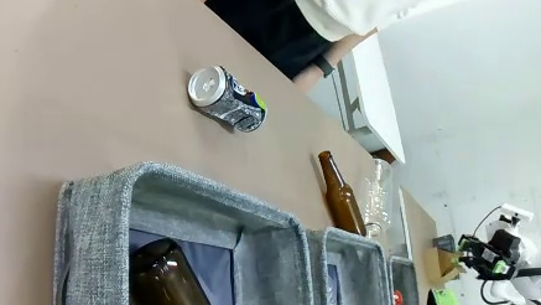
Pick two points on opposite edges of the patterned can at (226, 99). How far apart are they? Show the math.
True span ≈ 5.1 cm
Endpoints: (212, 116), (239, 84)
Apparent span = √((239 - 212)² + (116 - 84)²) = 42 px
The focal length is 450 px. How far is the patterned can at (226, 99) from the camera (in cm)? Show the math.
Depth = focal length · true span / apparent span = 450 · 5.1 / 42 = 54.6 cm
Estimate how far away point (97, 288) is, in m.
0.272
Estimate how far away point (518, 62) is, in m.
3.018
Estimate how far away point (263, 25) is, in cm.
80.2
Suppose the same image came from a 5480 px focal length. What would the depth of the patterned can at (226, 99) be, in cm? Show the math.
Depth = focal length · true span / apparent span = 5480 · 5.1 / 42 = 665.4 cm
